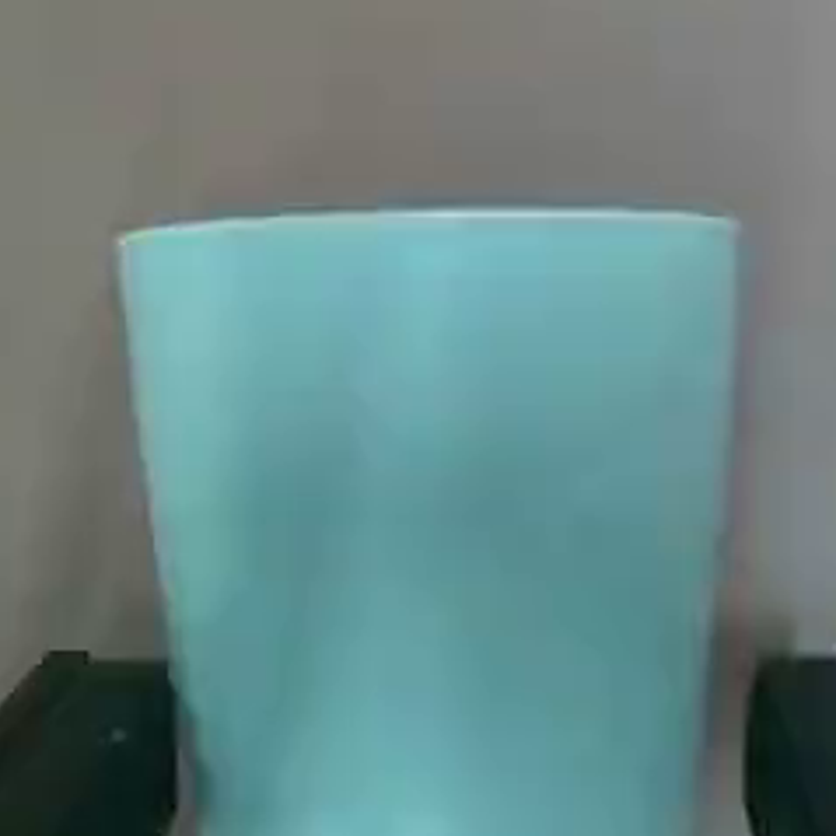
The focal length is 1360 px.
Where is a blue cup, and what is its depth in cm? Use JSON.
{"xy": [431, 428], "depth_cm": 13.4}
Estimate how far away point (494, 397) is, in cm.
13.4
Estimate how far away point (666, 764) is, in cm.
14.6
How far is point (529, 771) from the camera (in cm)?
13.7
